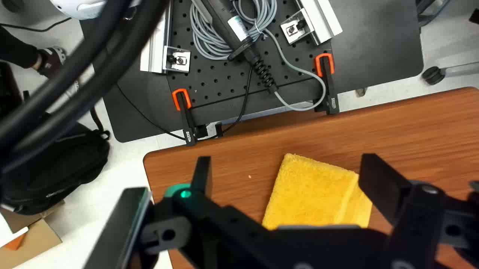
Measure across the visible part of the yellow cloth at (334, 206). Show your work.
Real size ≈ 18.0 cm
Edge pixels: (273, 189), (370, 216)
Size in pixels = sqrt((370 - 273)^2 + (216 - 189)^2) = 101 px
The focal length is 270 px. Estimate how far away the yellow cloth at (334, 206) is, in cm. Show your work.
Depth = focal length * real size / size in pixels = 270 * 18.0 / 101 = 48.1 cm
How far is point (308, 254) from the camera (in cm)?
7.7
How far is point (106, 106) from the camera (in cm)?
54.8
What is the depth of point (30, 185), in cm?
99.1
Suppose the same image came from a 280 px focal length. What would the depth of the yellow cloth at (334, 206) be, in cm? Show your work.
Depth = focal length * real size / size in pixels = 280 * 18.0 / 101 = 49.9 cm
